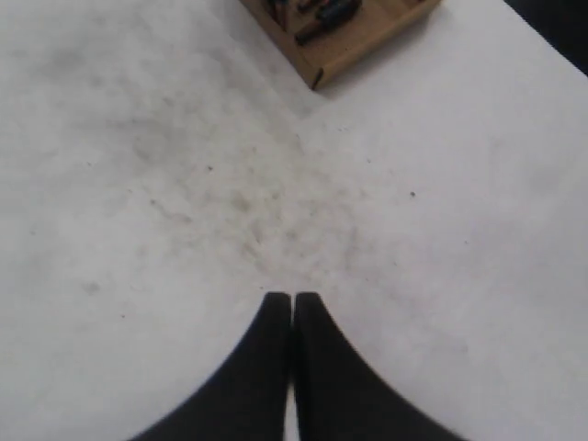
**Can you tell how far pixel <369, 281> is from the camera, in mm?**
About 382 millimetres

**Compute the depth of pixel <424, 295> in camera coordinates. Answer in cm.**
About 38.5 centimetres

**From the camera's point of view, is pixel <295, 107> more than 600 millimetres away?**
No

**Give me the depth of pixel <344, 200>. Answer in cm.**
About 39.6 centimetres

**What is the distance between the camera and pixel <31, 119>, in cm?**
About 38.1 centimetres

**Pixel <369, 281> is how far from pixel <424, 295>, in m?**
About 0.049 metres

